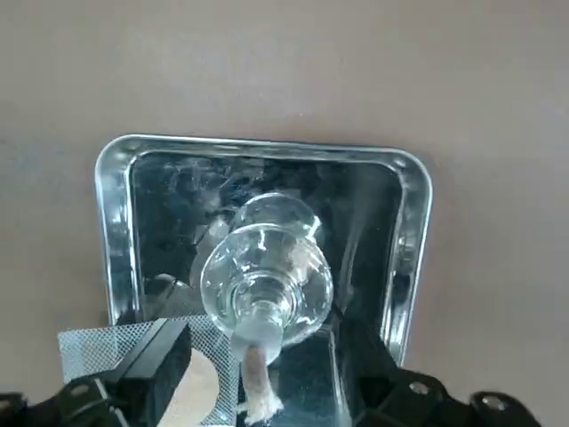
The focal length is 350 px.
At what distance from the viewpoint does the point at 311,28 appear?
0.667 ft

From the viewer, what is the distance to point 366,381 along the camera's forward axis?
95 millimetres

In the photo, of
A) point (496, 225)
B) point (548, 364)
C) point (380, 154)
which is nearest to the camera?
point (380, 154)

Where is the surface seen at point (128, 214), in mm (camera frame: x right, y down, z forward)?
(-109, -2, 234)

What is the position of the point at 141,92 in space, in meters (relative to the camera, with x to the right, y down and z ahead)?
(-0.092, -0.079, 0.216)

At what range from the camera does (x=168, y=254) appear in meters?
0.244

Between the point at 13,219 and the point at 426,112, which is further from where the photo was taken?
the point at 13,219

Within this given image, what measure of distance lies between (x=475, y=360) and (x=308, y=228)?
16.8 cm

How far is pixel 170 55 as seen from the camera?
0.688 feet

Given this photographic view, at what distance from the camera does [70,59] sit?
21.2 centimetres

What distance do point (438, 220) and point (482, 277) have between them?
0.183 ft

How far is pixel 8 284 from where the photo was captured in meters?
0.255

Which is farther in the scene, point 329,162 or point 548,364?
point 548,364

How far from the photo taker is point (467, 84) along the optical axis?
209mm

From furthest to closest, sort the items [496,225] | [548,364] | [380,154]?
1. [548,364]
2. [496,225]
3. [380,154]

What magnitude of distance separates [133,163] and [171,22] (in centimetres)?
8.9

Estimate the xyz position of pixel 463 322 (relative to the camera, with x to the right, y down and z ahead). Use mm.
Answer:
(131, 78, 253)

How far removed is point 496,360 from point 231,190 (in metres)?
0.237

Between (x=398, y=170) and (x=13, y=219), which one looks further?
(x=13, y=219)

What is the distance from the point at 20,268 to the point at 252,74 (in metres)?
0.220

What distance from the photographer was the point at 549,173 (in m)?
0.222

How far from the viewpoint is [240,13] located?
0.202 meters

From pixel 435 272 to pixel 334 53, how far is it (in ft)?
0.531
